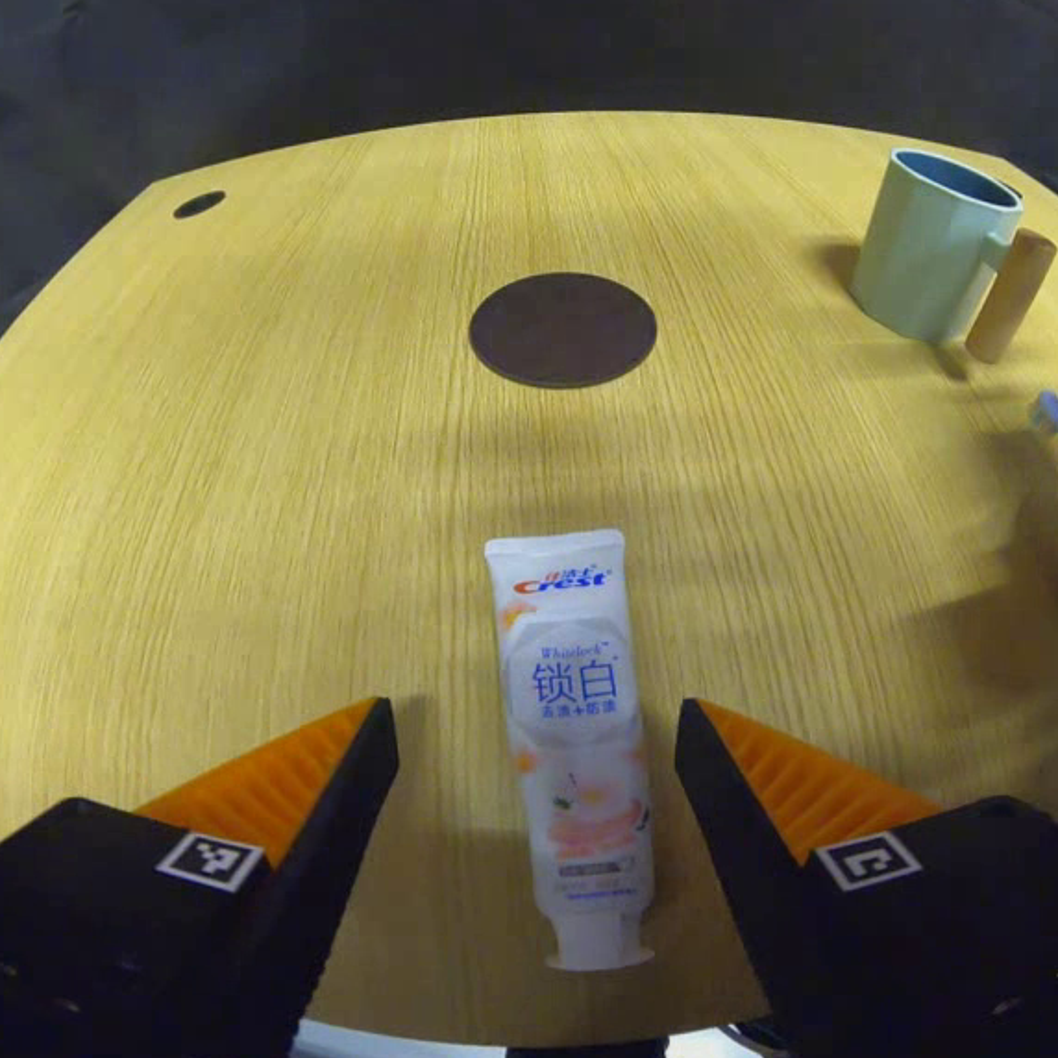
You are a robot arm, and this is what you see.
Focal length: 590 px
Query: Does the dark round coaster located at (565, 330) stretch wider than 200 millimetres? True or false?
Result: False
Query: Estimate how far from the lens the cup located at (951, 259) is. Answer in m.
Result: 0.23 metres
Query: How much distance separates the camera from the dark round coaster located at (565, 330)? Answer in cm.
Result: 29 centimetres
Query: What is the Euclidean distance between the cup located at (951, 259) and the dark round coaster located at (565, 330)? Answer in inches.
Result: 8 inches
